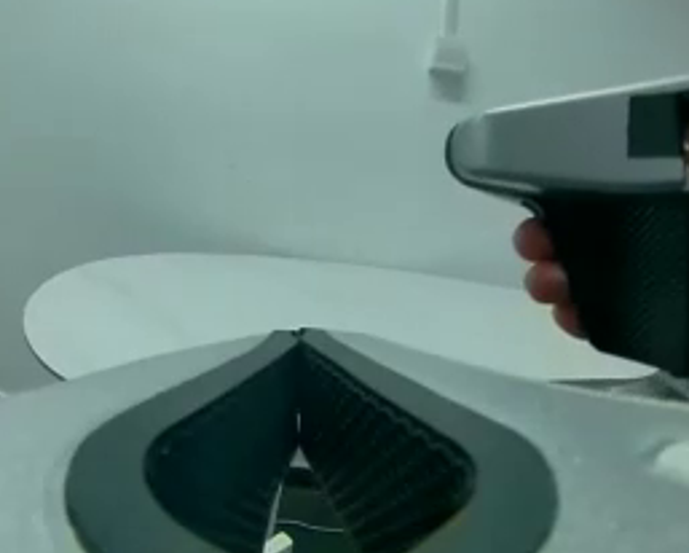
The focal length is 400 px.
the point at [371, 304] vs the tabletop at [229, 307], which is further away The point at [371, 304]
Using depth, how far is the tabletop at [229, 307] from the point at [435, 159]? Roughly 648 millimetres
camera to the point at [309, 127] distance pls Roughly 969 millimetres
distance camera the point at [245, 250] Roughly 1061 millimetres
depth of the point at [435, 159] Roughly 1033 millimetres
